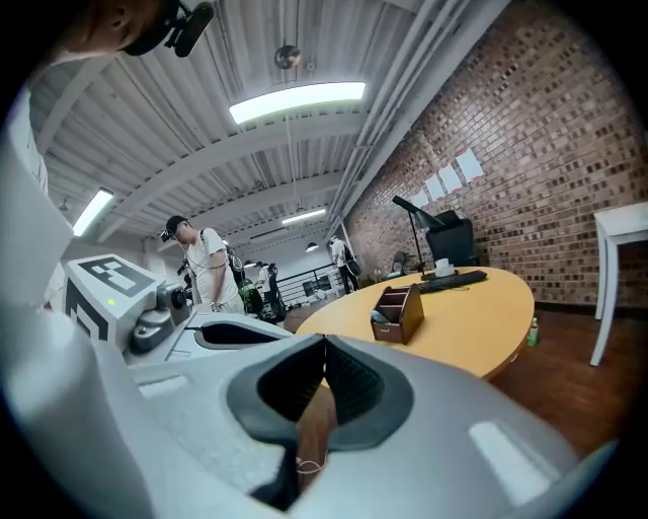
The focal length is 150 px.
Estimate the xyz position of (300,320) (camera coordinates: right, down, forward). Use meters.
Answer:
(-0.560, 1.362, 3.174)

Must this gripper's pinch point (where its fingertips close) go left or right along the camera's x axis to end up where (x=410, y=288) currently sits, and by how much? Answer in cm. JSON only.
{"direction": "right", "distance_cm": 25.2}

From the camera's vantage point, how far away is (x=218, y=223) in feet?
9.648

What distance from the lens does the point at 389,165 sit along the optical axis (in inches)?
88.41

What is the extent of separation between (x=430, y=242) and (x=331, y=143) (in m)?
2.302

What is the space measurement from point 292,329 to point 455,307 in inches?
112.02

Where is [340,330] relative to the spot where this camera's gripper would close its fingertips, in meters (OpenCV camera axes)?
(0.064, 0.228, 0.452)

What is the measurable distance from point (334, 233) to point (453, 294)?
459.9 centimetres

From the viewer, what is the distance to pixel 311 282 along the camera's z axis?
15.045 feet

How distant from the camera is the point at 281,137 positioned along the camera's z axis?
159.3 cm

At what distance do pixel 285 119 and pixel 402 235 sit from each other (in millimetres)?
2587

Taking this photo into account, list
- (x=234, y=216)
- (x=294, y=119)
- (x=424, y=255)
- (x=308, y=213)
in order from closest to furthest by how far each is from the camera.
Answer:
1. (x=294, y=119)
2. (x=424, y=255)
3. (x=234, y=216)
4. (x=308, y=213)

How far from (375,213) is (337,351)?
11.490 ft

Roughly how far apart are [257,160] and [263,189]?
35.53 inches

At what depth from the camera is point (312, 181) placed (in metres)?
3.191

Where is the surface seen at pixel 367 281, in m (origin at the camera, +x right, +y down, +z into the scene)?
(1.282, 0.713, 4.645)

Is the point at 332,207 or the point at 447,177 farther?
the point at 332,207

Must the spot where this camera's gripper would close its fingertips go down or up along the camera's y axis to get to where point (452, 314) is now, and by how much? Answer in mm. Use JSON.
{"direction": "down", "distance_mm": 117}

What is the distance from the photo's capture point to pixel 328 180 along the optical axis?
3.246 m

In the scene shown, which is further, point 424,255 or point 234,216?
point 234,216

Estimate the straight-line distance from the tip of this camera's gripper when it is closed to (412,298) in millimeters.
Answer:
393

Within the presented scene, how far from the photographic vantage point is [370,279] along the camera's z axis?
4651mm

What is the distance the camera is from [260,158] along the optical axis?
7.130 feet

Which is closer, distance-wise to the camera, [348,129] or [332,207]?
[348,129]

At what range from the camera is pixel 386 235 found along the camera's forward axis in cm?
308.3

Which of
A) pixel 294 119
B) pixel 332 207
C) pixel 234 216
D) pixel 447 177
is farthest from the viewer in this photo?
pixel 332 207

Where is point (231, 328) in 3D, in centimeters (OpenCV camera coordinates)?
(-9.0, 6.7, 12.5)
